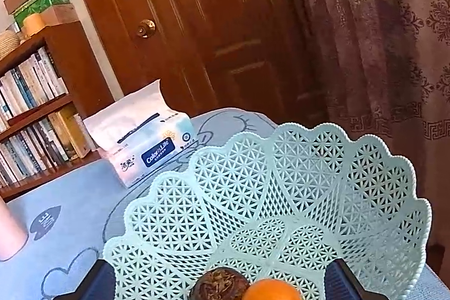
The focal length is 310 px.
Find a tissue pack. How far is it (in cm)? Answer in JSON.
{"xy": [145, 149], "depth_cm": 40.2}
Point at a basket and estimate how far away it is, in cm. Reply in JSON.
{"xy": [271, 195], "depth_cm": 27.1}
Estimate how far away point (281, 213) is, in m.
0.262
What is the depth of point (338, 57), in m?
0.725
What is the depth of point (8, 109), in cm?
109.6
